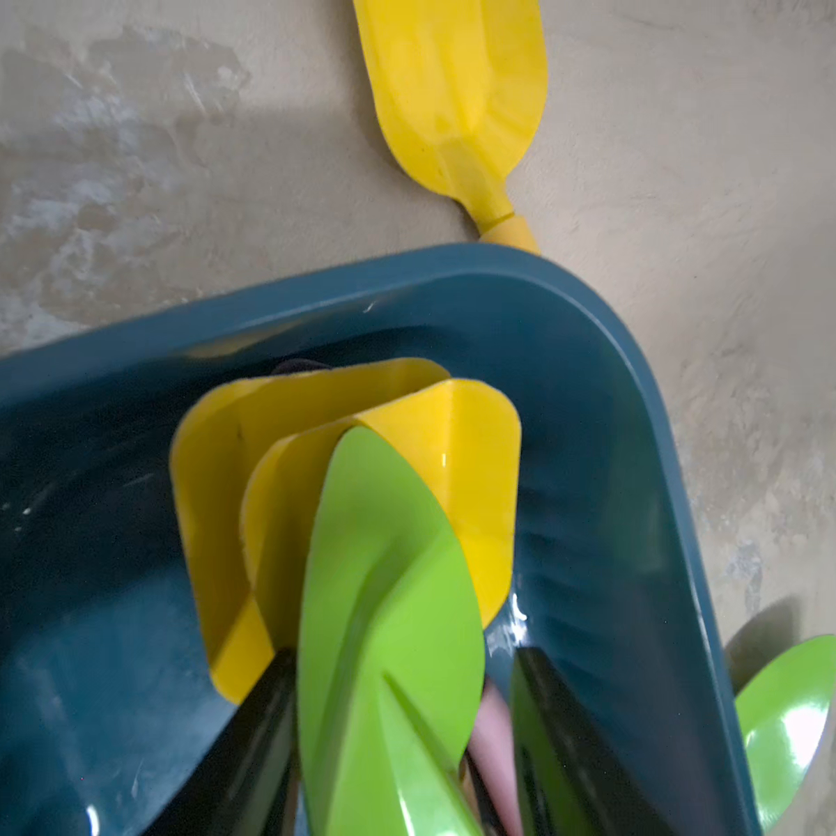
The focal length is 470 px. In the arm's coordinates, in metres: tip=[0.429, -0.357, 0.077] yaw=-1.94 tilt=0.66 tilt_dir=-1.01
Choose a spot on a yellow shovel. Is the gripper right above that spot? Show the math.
Yellow shovel: at (455, 56)
Spot straight below the gripper: (341, 592)
Offset right in the picture ≈ 0.033 m
Offset up in the picture ≈ 0.158 m
Picture right, in the arm's axes = (cos(yaw), sin(yaw)) = (cos(-1.94), sin(-1.94)) = (-0.361, -0.933)
Picture up, in the arm's axes = (-sin(yaw), cos(yaw)) = (0.933, -0.361)
Move = offset right × picture right + offset up × picture up = 0.033 × (-0.361, -0.933) + 0.158 × (0.933, -0.361) = (0.136, -0.088) m
Target = tip + move = (0.429, -0.357) + (0.136, -0.088) = (0.565, -0.445) m
Length of the move = √(0.136² + (-0.088)²) = 0.162 m
Lined up (within 0.02 m)? 0.162 ≥ 0.02, so no
